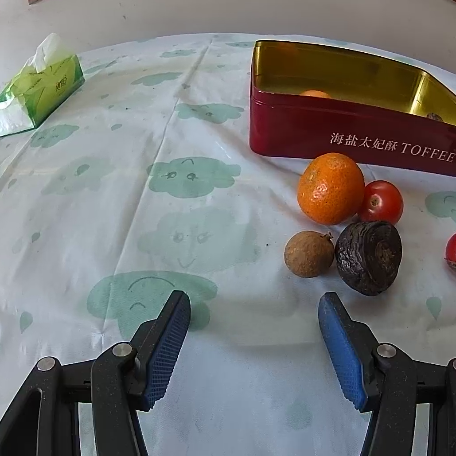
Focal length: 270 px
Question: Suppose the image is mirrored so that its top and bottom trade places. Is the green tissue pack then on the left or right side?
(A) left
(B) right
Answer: (A)

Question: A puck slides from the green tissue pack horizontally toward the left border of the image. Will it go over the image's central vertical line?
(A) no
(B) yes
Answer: (A)

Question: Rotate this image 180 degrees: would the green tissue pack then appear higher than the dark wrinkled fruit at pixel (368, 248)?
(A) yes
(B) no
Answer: (B)

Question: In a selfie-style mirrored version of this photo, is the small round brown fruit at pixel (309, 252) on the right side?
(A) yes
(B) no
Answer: (B)

